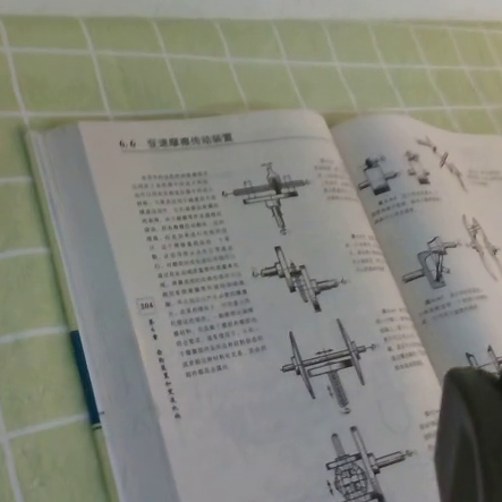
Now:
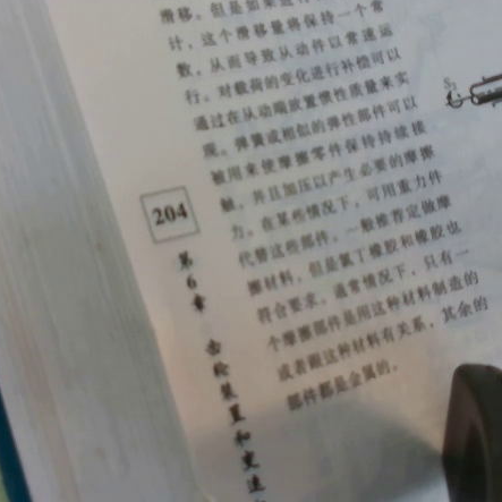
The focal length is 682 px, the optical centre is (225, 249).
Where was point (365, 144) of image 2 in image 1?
[221, 286]
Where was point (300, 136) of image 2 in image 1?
[196, 282]
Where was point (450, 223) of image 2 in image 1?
[253, 318]
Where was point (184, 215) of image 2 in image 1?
[151, 306]
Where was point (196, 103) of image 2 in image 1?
[158, 268]
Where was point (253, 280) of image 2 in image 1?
[175, 331]
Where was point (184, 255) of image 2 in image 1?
[150, 320]
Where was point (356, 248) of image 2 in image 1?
[216, 323]
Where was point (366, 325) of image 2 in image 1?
[219, 351]
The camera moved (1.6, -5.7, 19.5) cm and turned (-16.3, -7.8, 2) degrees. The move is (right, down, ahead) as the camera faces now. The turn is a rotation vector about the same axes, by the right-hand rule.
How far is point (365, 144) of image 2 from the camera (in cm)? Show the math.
In image 1: (221, 286)
Lens distortion: small
With the camera's turn undone = (221, 286) rotated by (16.3, 7.8, -2) degrees = (314, 87)
Shift in y = 87 - 144 = -57 px
Pixels from centre = 87 - 249 = -162 px
Depth = (focal length * move down - pixels from centre * move ahead) / shift = (682 * (-5.7) - (-162) * 19.5) / (-57) = (-3887.4 - (-3159)) / (-57) = -728.4 / (-57) = 12.8 cm
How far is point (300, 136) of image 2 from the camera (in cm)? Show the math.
In image 1: (196, 282)
Lens distortion: small
With the camera's turn undone = (196, 282) rotated by (16.3, 7.8, -2) degrees = (288, 84)
Shift in y = 84 - 136 = -52 px
Pixels from centre = 84 - 249 = -165 px
Depth = (focal length * move down - pixels from centre * move ahead) / shift = (682 * (-5.7) - (-165) * 19.5) / (-52) = (-3887.4 - (-3217.5)) / (-52) = -669.9 / (-52) = 12.9 cm
